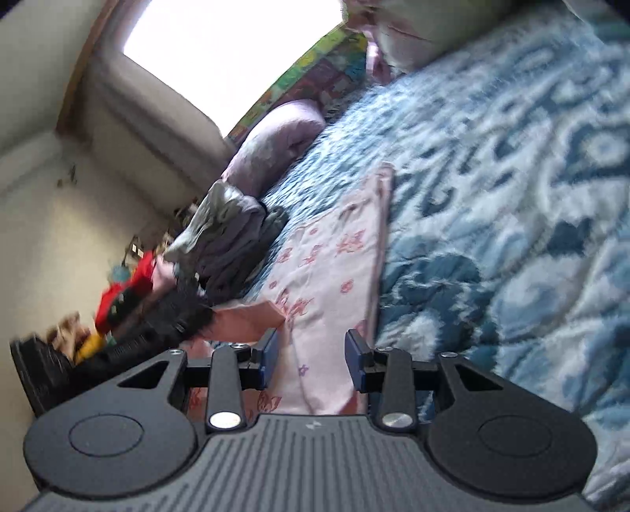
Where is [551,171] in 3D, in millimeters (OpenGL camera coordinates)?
(170, 67, -146)

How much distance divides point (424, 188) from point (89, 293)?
2003 millimetres

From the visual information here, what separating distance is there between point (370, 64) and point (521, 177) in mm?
1102

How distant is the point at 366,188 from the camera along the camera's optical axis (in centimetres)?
37.0

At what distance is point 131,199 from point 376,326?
8.247 feet

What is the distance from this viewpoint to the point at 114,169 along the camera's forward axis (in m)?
2.035

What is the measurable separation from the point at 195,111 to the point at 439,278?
2.007 m

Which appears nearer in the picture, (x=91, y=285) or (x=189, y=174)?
(x=91, y=285)

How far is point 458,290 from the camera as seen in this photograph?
0.547 ft

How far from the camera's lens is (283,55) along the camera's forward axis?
149.2cm

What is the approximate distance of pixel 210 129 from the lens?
5.696 feet

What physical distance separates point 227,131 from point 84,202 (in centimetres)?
126.4

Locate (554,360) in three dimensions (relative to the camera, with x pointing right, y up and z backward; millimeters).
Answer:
(110, -42, -93)

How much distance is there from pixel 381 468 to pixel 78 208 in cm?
246.9

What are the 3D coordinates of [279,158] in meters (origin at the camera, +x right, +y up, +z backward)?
(-0.141, 0.500, -1.295)

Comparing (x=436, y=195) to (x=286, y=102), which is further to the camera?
(x=286, y=102)

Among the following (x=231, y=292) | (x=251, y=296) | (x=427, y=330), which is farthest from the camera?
(x=231, y=292)

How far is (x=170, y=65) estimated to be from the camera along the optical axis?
1.539 meters

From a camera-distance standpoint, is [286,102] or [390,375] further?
[286,102]

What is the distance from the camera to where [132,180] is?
6.848ft

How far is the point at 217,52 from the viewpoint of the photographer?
1488 millimetres

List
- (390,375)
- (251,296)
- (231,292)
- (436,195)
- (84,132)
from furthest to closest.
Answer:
(84,132) > (231,292) > (251,296) > (436,195) > (390,375)

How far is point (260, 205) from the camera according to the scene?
58.2cm
